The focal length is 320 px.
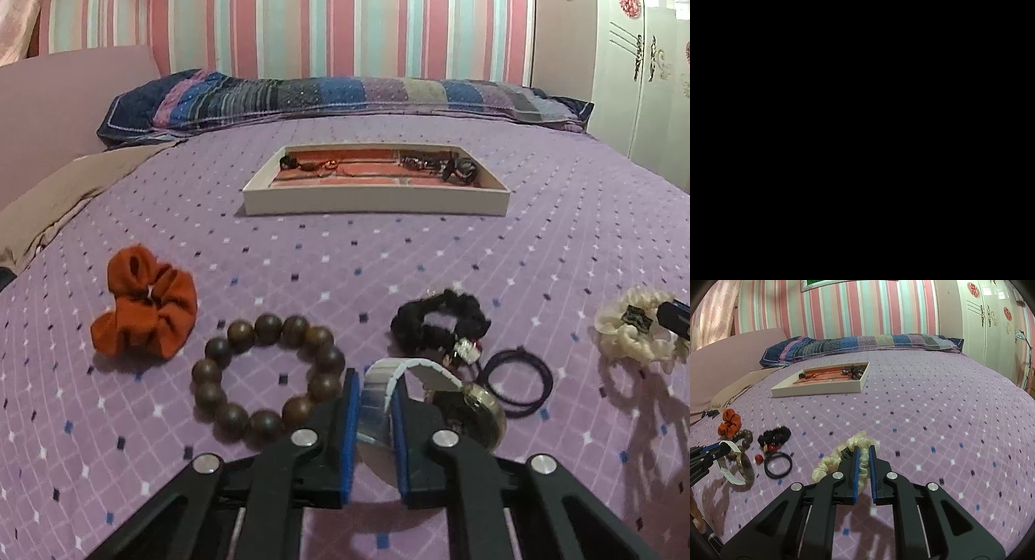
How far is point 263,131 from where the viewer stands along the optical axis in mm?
879

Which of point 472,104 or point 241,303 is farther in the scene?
point 472,104

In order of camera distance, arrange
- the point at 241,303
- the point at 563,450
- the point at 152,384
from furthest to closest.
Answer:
the point at 241,303 → the point at 152,384 → the point at 563,450

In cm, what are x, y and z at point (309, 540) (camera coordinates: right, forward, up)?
(-2.1, 11.8, -12.6)

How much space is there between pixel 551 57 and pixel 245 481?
85.34 inches

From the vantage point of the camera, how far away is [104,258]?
0.328 meters

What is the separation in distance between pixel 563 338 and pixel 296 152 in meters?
0.530

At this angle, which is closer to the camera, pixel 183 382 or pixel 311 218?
pixel 183 382

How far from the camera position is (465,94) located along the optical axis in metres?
1.101

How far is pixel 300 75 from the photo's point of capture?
1533 millimetres

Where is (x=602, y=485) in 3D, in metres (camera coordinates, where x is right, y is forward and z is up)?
(0.151, 0.115, -0.123)

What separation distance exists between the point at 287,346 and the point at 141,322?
10.2 cm

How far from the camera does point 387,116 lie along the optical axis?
103.3cm

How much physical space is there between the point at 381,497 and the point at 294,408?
65 mm

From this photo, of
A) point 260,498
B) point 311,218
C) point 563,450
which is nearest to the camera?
point 260,498

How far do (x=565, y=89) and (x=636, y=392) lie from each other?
185.9cm

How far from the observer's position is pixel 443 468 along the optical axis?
0.208 ft

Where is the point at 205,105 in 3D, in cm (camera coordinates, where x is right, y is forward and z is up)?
(-56.7, 105.5, 69.2)

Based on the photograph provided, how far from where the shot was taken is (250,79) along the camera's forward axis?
4.970 ft

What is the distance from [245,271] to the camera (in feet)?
0.928

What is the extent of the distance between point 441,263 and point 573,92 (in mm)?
1735

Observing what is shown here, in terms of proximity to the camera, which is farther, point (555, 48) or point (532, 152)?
point (555, 48)

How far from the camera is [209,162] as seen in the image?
25.34 inches
